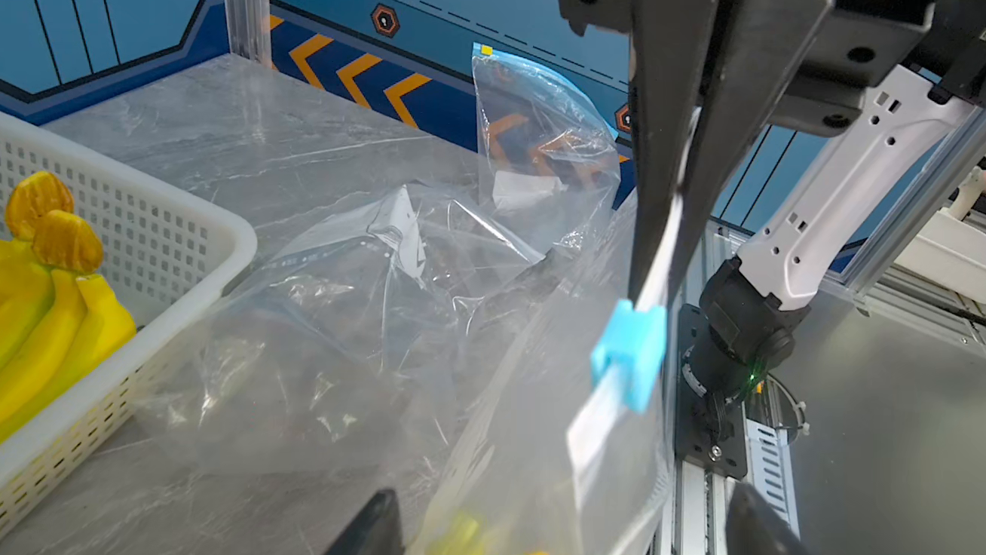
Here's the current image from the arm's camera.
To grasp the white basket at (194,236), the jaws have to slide left.
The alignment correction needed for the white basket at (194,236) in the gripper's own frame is 11.5 in to the left and 3.8 in down.
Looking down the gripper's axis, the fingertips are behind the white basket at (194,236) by 11.3 in.
